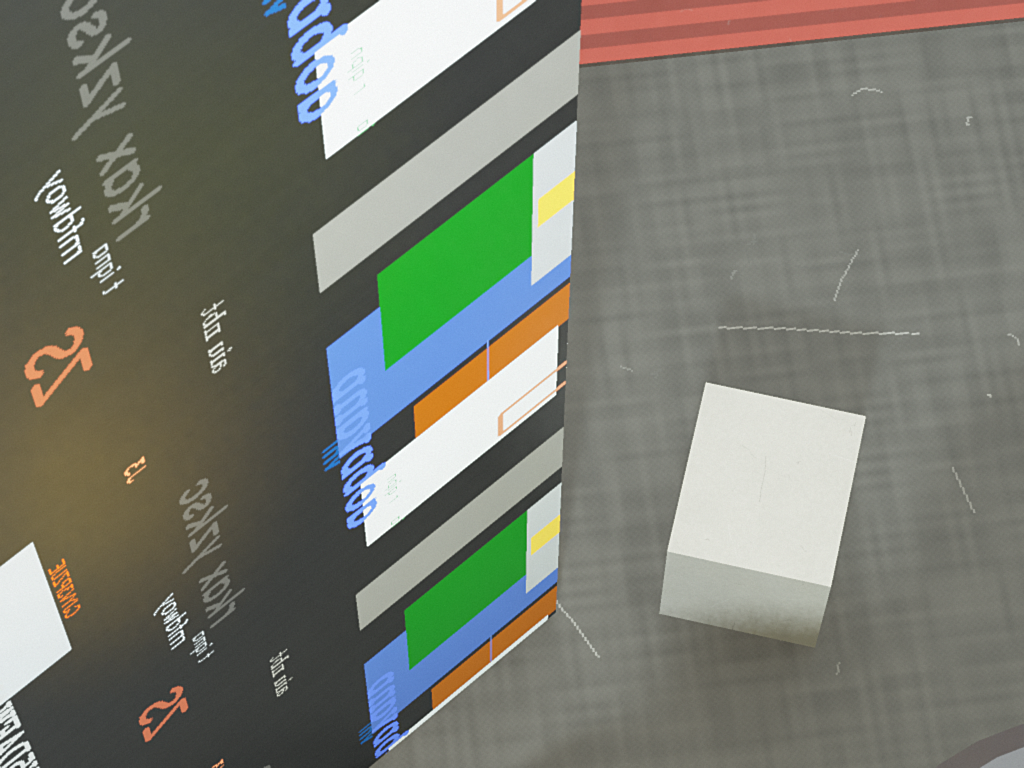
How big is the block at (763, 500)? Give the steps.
Physical span ≈ 4.2 cm
Edges: (736, 630), (785, 399)
Span in the image = √((785 - 736)² + (630 - 399)²) = 236 px
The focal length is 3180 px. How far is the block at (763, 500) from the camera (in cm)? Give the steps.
Distance from the camera = focal length × physical span / span in the image = 3180 × 4.2 / 236 = 56.6 cm
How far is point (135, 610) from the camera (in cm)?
40.6
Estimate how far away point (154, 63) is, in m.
0.304
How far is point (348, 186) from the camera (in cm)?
35.7
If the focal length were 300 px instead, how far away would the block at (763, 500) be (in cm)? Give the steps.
Distance from the camera = focal length × physical span / span in the image = 300 × 4.2 / 236 = 5.3 cm
